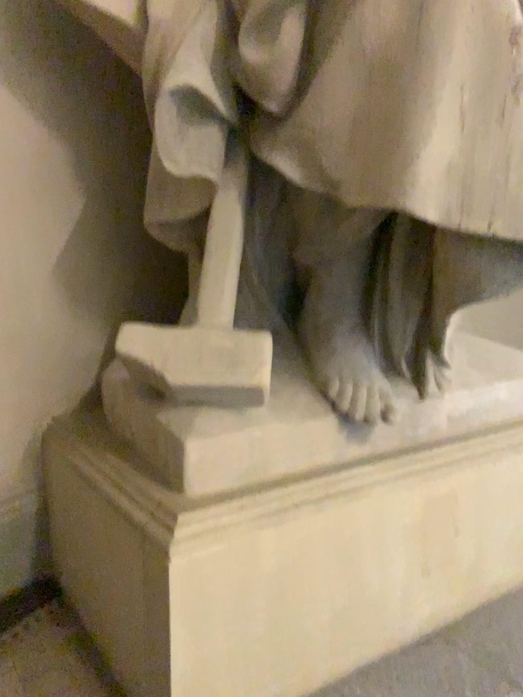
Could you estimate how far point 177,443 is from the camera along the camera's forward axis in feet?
4.13

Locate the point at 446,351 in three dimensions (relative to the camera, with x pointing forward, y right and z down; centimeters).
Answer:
(189, 59, 2)

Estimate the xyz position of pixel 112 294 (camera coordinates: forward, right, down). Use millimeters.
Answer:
(2084, -536, -186)

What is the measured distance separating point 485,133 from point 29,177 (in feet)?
4.45

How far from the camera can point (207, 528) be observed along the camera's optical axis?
1179 millimetres

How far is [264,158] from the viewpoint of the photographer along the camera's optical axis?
4.68ft

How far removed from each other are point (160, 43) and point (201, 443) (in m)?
1.01

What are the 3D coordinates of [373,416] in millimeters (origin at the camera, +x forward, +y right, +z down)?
(1418, 267, 170)

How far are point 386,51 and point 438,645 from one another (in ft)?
4.74

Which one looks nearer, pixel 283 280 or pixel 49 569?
pixel 283 280

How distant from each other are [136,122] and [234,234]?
3.16 feet

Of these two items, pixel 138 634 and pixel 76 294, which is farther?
pixel 76 294

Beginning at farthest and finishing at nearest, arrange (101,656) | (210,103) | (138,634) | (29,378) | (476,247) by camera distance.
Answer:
(29,378), (101,656), (210,103), (138,634), (476,247)

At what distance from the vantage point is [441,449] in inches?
63.3

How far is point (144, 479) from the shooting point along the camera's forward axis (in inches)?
54.2

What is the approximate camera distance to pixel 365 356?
151cm

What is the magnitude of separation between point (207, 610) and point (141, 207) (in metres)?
1.44

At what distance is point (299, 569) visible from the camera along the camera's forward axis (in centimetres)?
132

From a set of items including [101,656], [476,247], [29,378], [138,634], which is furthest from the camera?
[29,378]

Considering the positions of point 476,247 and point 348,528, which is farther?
point 348,528

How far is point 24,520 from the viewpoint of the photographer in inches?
73.1

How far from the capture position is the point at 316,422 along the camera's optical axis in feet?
4.65

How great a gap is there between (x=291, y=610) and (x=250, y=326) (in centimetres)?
72
